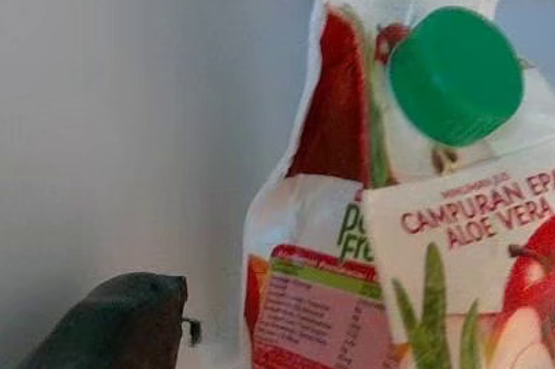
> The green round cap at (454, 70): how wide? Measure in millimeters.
24 millimeters
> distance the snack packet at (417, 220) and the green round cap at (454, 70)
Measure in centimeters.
2.9 centimeters
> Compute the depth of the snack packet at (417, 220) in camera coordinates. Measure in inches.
4.0 inches
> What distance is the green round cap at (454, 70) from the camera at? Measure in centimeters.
10.2 centimeters
